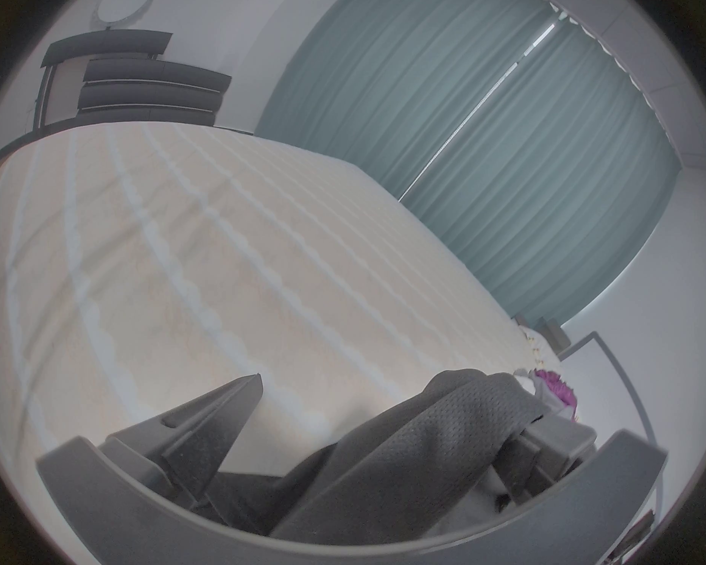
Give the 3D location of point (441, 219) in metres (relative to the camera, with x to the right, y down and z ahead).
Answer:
(0.628, -0.443, 1.281)

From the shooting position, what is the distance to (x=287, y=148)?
0.56 meters

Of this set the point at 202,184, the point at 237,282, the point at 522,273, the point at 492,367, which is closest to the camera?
the point at 237,282

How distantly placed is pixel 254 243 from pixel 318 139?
5.391ft

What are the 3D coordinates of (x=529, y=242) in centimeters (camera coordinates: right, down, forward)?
(122.5, -28.1, 106.7)

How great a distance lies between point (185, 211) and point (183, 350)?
6.20 inches

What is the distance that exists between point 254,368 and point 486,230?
4.944 feet

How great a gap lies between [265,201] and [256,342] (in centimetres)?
22.0

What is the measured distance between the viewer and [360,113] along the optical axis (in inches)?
46.41

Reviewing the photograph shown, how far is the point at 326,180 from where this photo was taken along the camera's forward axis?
52.5cm

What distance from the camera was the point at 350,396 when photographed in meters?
0.16

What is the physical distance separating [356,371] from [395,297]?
0.520 ft

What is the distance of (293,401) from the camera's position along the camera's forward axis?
0.13 meters

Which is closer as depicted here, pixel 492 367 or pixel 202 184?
pixel 202 184

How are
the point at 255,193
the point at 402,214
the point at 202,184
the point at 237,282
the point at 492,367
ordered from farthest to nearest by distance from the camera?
the point at 402,214
the point at 492,367
the point at 255,193
the point at 202,184
the point at 237,282

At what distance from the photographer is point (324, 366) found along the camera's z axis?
162 mm

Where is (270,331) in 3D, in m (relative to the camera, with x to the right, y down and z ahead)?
(-0.069, 0.041, 0.154)

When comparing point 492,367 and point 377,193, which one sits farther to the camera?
point 377,193

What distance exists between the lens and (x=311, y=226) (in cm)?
30.0

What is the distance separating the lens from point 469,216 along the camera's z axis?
1.19m

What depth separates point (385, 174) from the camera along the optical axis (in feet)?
4.29

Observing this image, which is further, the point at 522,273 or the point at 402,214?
the point at 522,273

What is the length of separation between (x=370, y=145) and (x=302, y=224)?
1355mm
